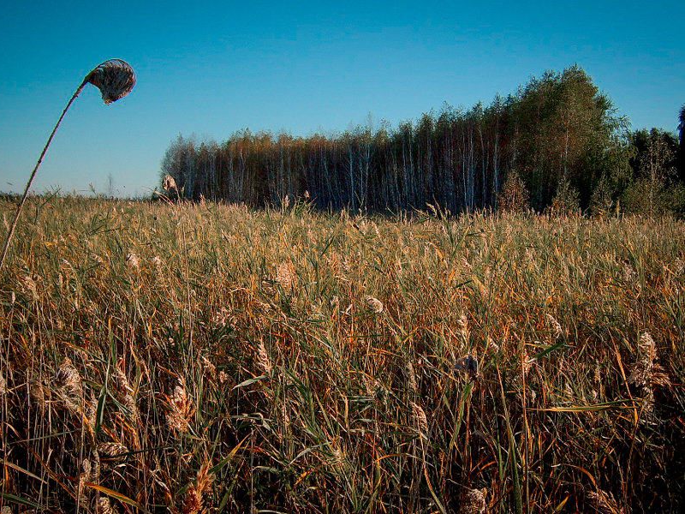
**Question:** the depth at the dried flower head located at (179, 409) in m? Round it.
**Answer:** 1.4

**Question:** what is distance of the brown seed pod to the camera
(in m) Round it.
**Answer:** 1.2

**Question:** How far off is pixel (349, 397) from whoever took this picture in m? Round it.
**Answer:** 1.8

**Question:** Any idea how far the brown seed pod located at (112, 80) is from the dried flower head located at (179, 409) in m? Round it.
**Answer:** 1.0

